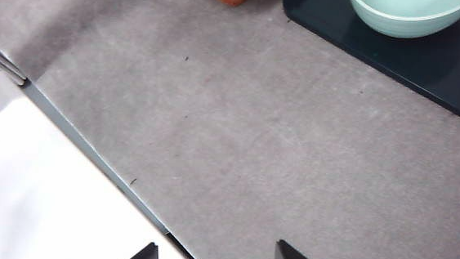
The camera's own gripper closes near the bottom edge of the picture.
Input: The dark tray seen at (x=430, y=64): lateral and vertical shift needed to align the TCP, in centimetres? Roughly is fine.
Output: 20 right, 4 up
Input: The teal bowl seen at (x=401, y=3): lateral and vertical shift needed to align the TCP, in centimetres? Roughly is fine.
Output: 19 right, 9 up
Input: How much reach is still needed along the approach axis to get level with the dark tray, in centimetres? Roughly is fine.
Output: 25
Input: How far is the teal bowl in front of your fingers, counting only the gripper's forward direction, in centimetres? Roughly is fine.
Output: 30
